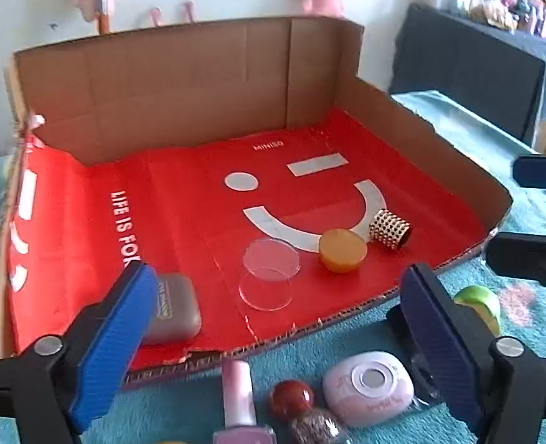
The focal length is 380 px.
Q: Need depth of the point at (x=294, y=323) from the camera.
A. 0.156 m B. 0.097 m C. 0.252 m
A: C
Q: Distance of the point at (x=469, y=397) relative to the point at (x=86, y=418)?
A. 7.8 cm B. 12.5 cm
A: A
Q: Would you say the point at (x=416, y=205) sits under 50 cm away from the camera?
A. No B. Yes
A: B
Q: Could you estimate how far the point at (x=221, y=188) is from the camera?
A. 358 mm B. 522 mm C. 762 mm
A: A
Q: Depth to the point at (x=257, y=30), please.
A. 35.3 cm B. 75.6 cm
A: A
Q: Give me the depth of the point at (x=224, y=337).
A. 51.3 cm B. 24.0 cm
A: B
